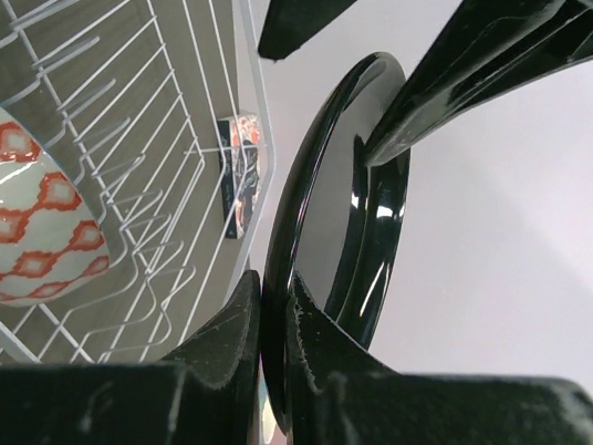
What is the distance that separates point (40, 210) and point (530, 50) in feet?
0.66

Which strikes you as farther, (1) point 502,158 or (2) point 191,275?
(1) point 502,158

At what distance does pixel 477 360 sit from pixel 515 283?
0.580ft

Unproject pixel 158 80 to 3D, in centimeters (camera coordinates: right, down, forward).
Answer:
(-15.8, -16.3, 48.9)

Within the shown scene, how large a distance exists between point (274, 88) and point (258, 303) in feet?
2.35

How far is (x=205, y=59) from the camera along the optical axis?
628 mm

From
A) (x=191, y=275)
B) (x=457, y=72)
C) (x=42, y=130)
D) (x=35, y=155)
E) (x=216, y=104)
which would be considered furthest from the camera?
(x=216, y=104)

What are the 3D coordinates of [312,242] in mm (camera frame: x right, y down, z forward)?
(6, 8, 178)

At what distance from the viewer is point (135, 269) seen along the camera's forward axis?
1.470 feet

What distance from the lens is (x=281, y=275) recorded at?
12.2 cm

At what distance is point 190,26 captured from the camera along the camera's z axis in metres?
0.56

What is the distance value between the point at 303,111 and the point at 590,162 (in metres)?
0.49

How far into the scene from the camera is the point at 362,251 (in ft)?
0.76

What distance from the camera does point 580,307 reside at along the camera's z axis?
2.622 feet

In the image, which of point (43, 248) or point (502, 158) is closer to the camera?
point (43, 248)

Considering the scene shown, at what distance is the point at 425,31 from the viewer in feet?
2.32

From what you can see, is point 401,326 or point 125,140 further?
point 401,326

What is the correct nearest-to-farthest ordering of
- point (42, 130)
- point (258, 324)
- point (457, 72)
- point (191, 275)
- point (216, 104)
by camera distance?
point (258, 324), point (457, 72), point (42, 130), point (191, 275), point (216, 104)

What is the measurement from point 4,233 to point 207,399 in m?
0.17

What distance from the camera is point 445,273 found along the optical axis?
82.5 cm

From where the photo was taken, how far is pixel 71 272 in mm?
199

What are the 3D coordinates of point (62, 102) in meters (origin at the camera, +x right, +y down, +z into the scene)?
(-0.186, -0.095, 0.337)

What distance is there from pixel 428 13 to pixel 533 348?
0.64m
